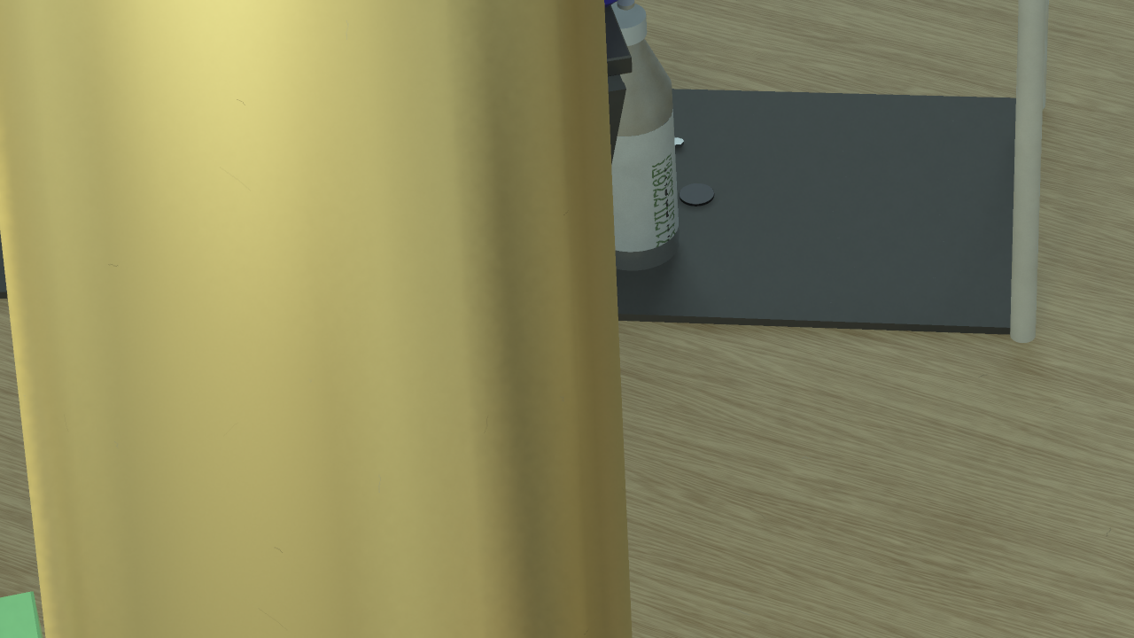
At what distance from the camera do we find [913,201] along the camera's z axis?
222.6 cm

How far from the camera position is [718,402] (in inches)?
82.18

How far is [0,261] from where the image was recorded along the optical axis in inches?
87.95

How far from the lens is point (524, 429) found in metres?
0.433

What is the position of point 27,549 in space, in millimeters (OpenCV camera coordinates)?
(-315, 135, 2019)

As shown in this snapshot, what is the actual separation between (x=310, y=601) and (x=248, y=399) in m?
0.028

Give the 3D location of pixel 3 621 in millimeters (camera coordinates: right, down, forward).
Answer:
(-154, 83, 945)

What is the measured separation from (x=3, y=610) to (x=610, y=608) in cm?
51.7

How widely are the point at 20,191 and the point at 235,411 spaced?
40 millimetres

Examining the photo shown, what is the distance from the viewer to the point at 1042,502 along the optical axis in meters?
1.999

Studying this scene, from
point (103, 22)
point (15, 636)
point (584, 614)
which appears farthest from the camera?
point (15, 636)

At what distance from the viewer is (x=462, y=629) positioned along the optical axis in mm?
435

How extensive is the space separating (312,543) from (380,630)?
0.049 ft

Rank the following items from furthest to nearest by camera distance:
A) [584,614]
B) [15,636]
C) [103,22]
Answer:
[15,636], [584,614], [103,22]

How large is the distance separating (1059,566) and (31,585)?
1.934ft

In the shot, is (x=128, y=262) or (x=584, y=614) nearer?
(x=128, y=262)

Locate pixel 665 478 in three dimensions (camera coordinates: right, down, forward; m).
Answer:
(0.058, 0.094, 2.035)

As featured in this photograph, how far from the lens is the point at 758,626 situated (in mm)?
1931

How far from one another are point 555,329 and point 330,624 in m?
0.046

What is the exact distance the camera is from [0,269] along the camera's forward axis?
222.7cm

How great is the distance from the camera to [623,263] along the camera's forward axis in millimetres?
2184

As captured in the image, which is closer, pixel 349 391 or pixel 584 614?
pixel 349 391
